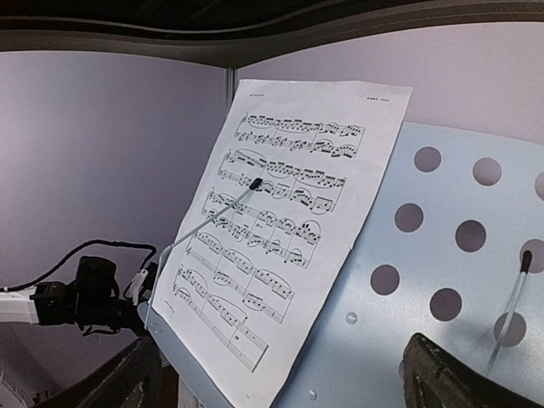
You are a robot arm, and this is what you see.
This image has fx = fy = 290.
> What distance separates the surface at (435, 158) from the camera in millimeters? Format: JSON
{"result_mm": 175}
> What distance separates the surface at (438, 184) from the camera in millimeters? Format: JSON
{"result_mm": 167}
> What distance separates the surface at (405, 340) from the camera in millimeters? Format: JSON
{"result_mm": 148}
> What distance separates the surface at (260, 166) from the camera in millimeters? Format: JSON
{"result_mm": 278}
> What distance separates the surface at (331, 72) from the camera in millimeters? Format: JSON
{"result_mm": 618}
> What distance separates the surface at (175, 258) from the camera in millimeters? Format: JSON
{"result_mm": 314}
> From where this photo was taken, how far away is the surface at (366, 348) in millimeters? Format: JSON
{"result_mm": 161}
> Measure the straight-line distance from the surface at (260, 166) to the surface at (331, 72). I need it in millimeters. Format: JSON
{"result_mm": 455}
